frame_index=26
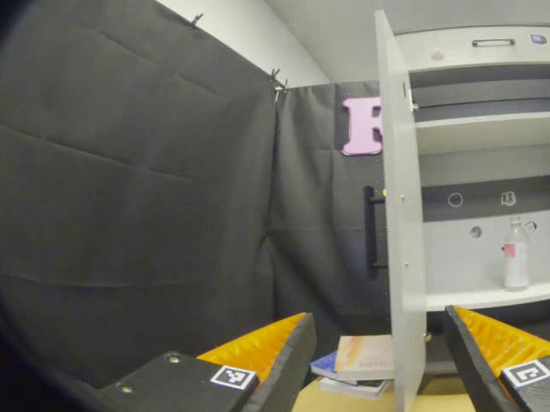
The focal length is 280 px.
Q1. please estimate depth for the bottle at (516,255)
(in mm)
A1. I'd say 478 mm.

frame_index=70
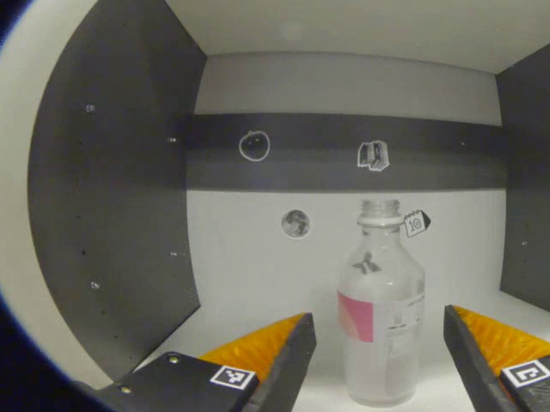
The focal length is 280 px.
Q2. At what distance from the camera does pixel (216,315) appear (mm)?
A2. Approximately 390 mm.

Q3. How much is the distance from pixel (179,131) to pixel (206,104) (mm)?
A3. My estimate is 66 mm.

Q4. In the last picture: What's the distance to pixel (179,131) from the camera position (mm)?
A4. Roughly 349 mm.

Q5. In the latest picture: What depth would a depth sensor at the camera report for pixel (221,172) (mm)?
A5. Roughly 375 mm.

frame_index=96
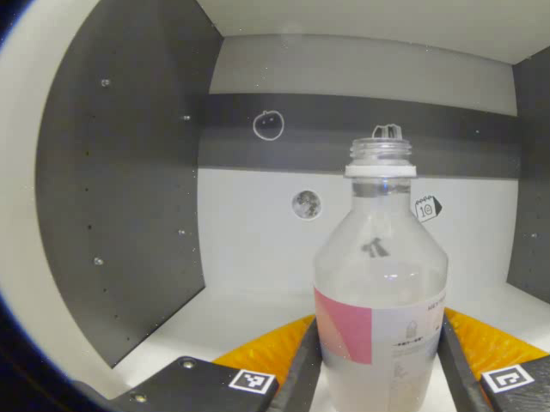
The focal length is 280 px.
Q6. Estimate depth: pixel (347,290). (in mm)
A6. Roughly 100 mm from the viewpoint.

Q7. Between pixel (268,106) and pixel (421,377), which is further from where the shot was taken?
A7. That would be pixel (268,106).

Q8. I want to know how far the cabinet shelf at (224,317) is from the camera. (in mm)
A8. 339 mm.

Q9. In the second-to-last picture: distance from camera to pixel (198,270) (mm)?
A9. Close to 396 mm.

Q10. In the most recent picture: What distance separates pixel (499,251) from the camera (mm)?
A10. 329 mm.

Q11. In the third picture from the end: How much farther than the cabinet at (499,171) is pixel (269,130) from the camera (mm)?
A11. By about 766 mm.

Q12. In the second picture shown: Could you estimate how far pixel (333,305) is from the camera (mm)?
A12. 369 mm, roughly.

